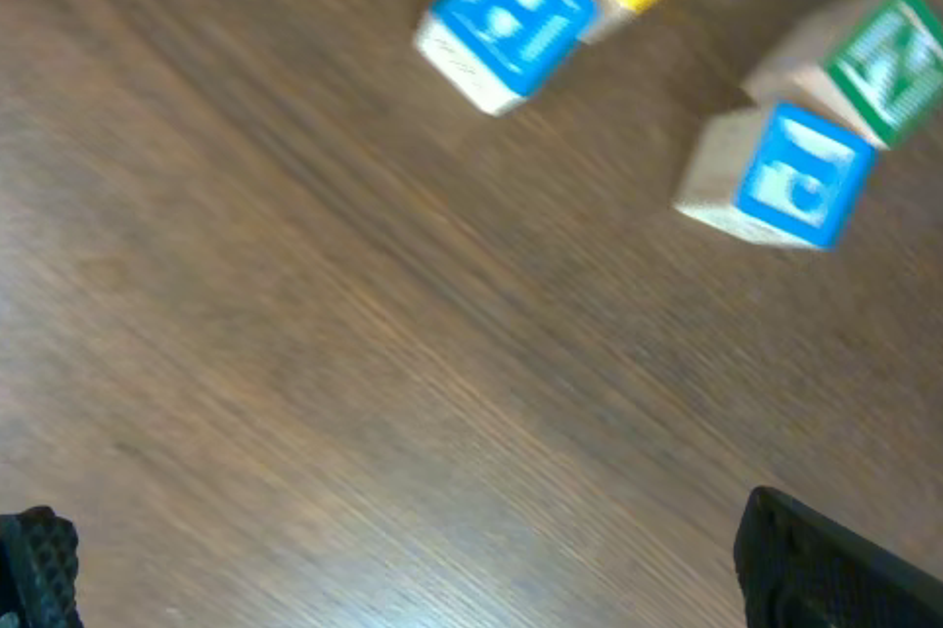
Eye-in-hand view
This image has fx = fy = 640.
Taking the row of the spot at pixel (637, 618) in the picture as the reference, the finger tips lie above it.
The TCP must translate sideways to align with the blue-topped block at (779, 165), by 10.4 centimetres right.
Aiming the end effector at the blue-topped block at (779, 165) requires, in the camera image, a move up.
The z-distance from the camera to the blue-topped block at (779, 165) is 16.6 centimetres.
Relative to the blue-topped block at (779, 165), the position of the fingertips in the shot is lower.
